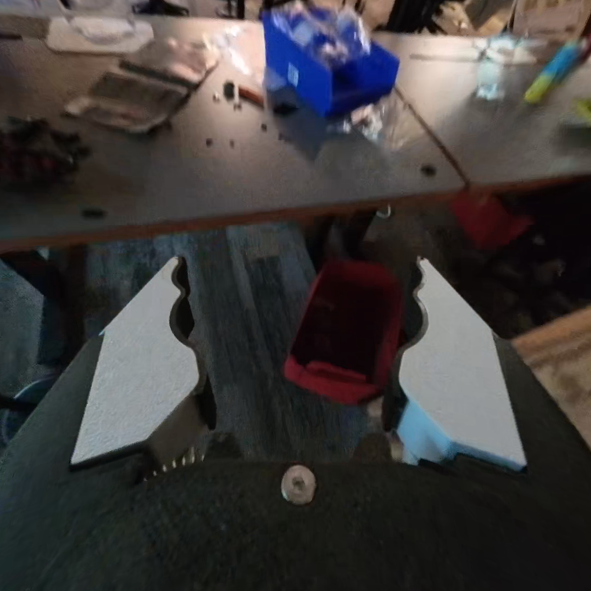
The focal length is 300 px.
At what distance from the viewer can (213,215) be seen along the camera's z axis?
0.50 metres

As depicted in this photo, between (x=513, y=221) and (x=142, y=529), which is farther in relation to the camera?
(x=513, y=221)

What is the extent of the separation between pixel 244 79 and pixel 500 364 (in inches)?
34.00

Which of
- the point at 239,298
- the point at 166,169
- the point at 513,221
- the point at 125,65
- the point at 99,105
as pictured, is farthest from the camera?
the point at 513,221

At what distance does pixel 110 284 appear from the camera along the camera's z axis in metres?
1.19

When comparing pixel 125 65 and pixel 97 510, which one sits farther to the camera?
pixel 125 65

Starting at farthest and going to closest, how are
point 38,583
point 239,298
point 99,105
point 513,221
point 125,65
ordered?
point 513,221 > point 239,298 > point 125,65 > point 99,105 > point 38,583

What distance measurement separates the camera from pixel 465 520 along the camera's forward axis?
0.05m

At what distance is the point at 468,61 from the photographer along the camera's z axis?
0.98 metres

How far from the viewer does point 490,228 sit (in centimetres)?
147.5

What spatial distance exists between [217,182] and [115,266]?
3.005 feet

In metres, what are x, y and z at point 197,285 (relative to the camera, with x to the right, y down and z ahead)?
(-0.412, -0.048, 1.238)

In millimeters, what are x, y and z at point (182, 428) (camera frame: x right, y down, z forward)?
(-26, 30, 69)

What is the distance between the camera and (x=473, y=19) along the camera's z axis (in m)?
2.73

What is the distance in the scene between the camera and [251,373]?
111.0 centimetres

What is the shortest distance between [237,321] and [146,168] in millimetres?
747

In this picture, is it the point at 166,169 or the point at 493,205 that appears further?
the point at 493,205

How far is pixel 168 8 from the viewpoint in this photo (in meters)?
1.99

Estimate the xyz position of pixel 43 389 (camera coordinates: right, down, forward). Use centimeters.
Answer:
(-80.0, 29.1, 96.7)

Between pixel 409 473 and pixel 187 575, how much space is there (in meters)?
0.04

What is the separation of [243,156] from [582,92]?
1.29 meters

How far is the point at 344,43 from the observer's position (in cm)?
64.7

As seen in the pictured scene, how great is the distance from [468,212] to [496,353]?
1.80 m
